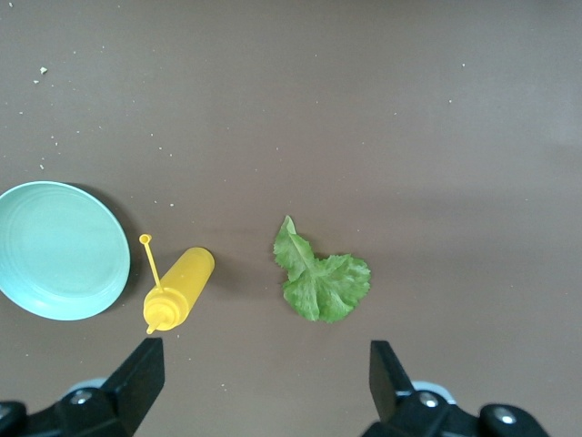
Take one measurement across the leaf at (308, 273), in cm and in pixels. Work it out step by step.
Physical size ≈ 14.2 cm
Edge pixels: (274, 253), (357, 303)
Size in the image = √((357 - 274)² + (303 - 253)²) = 97 px
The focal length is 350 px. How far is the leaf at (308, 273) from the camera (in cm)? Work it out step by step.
Depth = focal length × physical size / size in the image = 350 × 14.2 / 97 = 51.2 cm
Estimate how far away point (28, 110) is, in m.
0.45
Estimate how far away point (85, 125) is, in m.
0.46
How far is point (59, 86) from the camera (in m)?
0.45
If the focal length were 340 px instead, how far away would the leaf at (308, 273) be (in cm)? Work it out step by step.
Depth = focal length × physical size / size in the image = 340 × 14.2 / 97 = 49.8 cm
